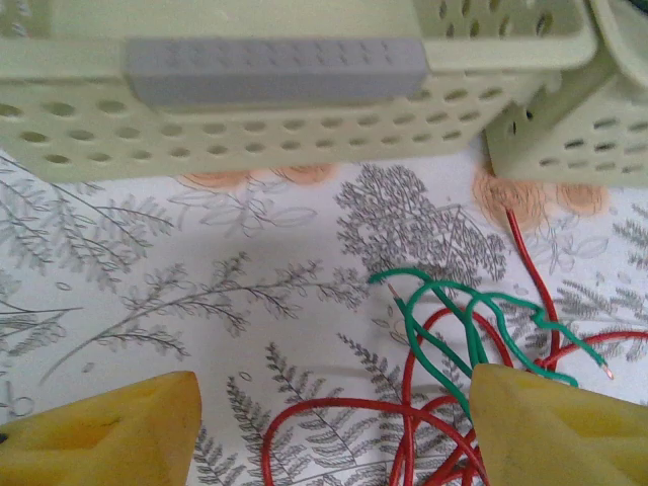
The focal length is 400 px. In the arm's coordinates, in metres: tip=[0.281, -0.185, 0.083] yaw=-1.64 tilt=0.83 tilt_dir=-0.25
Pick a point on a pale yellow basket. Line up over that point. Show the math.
Pale yellow basket: pixel (75, 122)
Going straight down, the gripper lands at: (302, 390)
Error right in the picture ≈ -0.080 m
Error up in the picture ≈ 0.081 m
Picture right, in the arm's axes = (cos(yaw), sin(yaw)) = (cos(-1.64), sin(-1.64)) = (-0.069, -0.998)
Picture up, in the arm's axes = (-sin(yaw), cos(yaw)) = (0.998, -0.069)
Move = error right · picture right + error up · picture up = -0.080 · (-0.069, -0.998) + 0.081 · (0.998, -0.069) = (0.086, 0.074) m
Target = tip + move = (0.281, -0.185) + (0.086, 0.074) = (0.367, -0.111) m
Length of the move = √(0.086² + 0.074²) = 0.113 m
Lined up before the move (within 0.02 m)? 0.113 ≥ 0.02, so no
